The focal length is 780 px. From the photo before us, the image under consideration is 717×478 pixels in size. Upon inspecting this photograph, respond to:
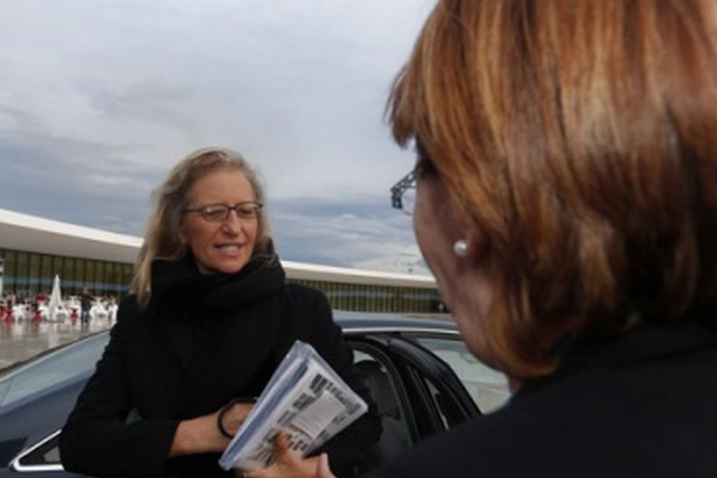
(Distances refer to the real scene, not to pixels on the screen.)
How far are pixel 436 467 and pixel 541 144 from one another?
31 centimetres

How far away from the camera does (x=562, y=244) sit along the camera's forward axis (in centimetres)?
73

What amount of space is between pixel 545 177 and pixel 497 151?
6 cm

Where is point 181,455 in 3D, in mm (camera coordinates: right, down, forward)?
(-426, 521, 1829)

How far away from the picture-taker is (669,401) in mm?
670

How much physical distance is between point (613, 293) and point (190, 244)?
1.60m

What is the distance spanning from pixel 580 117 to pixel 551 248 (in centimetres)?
12

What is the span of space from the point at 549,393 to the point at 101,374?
1.61m

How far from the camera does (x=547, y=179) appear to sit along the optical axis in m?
0.74

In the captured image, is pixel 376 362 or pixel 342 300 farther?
pixel 342 300

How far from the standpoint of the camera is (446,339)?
138 inches

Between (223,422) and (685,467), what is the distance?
1326mm

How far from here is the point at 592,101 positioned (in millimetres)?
735

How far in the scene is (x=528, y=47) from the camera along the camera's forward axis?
78 centimetres

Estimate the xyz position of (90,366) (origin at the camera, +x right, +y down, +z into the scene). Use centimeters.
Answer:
(-97, 46, 274)

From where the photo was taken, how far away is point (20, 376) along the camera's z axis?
2.99 m

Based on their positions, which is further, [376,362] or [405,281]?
[405,281]

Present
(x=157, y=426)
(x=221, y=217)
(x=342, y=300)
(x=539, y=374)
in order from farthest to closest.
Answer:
(x=342, y=300), (x=221, y=217), (x=157, y=426), (x=539, y=374)

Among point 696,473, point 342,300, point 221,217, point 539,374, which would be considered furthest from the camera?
point 342,300

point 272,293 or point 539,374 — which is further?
point 272,293

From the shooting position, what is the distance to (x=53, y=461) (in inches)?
90.7

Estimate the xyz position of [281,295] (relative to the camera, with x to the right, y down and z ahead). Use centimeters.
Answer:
(-21, 16, 214)

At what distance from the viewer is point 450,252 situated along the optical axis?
906 millimetres
